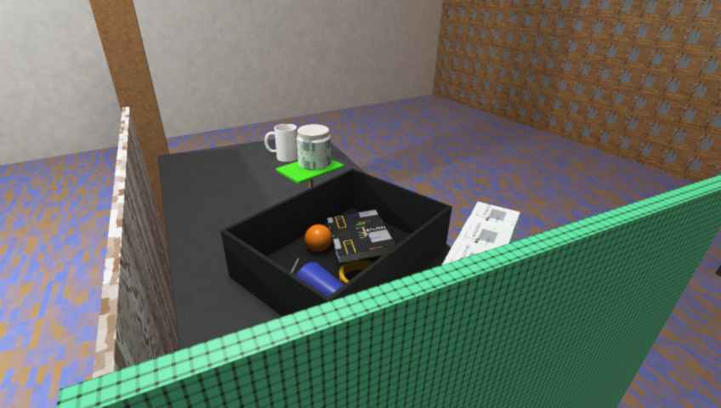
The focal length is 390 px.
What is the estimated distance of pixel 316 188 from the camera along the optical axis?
95.2cm

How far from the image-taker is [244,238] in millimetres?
828

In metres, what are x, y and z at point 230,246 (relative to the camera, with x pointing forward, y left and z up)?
(0.777, 0.257, -0.084)

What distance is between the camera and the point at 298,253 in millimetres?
911

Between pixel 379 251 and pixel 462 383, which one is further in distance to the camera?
pixel 379 251

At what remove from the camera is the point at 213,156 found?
1.394 meters

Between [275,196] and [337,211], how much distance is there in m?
0.219

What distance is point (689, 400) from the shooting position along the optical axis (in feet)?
4.740

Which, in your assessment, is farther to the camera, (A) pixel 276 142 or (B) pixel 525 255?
(A) pixel 276 142

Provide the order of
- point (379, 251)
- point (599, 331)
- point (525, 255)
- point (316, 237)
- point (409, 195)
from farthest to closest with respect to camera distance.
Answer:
point (409, 195) > point (316, 237) > point (379, 251) > point (599, 331) > point (525, 255)

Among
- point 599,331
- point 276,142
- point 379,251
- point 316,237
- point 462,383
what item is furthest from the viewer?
point 276,142

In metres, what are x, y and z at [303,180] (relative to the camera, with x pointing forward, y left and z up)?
(0.969, 0.142, 0.058)

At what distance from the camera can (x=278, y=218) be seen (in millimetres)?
885

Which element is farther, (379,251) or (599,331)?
(379,251)

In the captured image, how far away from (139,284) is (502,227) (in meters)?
0.647

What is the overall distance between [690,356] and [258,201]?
1843 mm

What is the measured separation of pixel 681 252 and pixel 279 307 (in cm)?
61.1

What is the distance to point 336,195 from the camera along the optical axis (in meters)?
1.023

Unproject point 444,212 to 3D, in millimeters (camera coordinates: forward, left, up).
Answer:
(861, -184, -18)

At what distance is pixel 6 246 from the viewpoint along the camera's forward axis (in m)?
2.164

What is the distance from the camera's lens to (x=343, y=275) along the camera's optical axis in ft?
2.659

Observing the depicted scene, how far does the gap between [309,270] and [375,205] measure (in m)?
0.341

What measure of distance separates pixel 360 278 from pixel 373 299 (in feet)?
1.370
